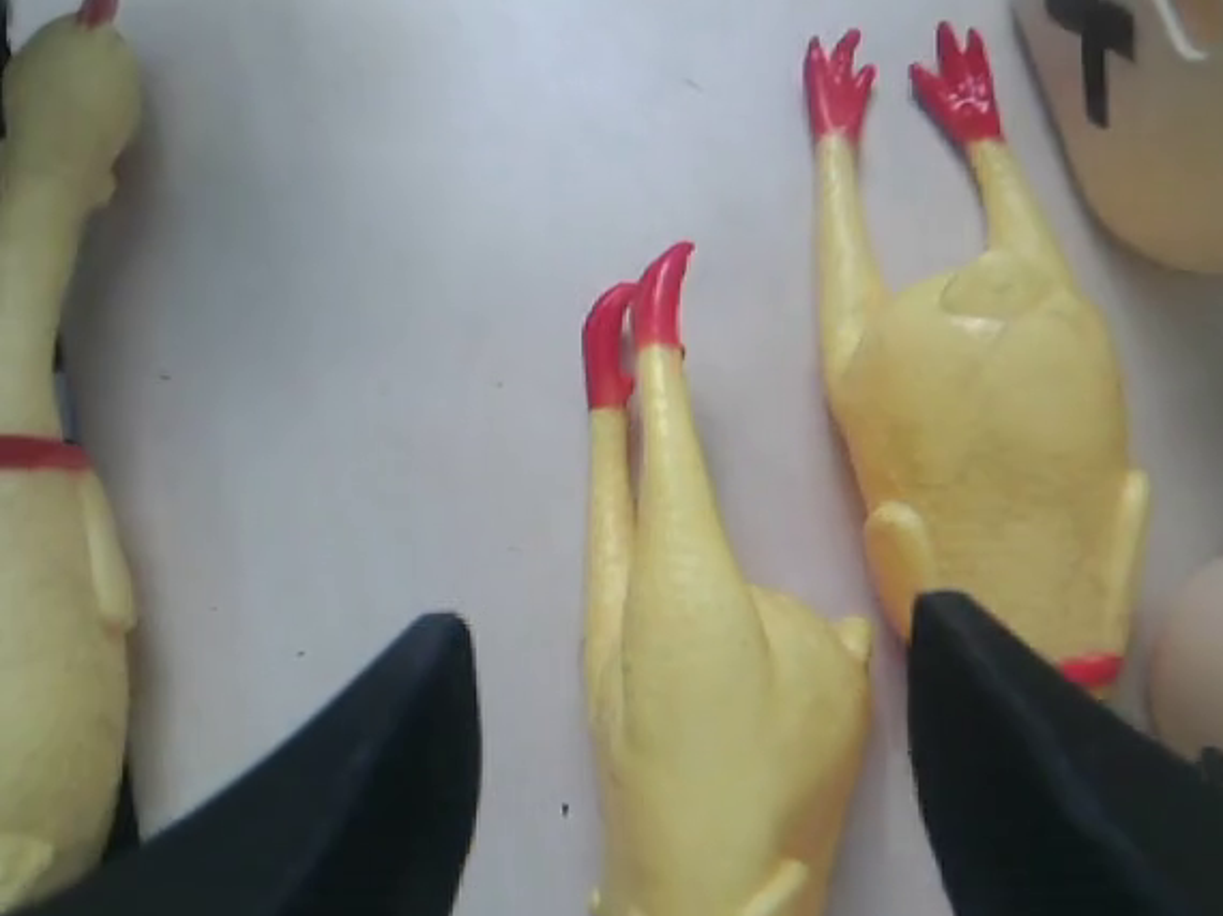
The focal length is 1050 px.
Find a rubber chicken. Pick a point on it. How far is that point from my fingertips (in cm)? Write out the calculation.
Where the fingertips would meet: at (697, 691), depth ≈ 12.0 cm
Rubber chicken: at (970, 382), depth ≈ 28.8 cm
Ahead = object depth − fingertip depth = 28.8 − 12.0 = 16.8 cm
Right of the fingertips ≈ 7.7 cm
Down from the fingertips ≈ -3.7 cm
Total distance = √(ahead² + right² + down²) = √(16.8² + 7.7² + (-3.7)²) = 18.8 cm
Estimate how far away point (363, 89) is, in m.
0.372
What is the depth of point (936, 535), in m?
0.293
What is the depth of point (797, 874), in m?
0.241
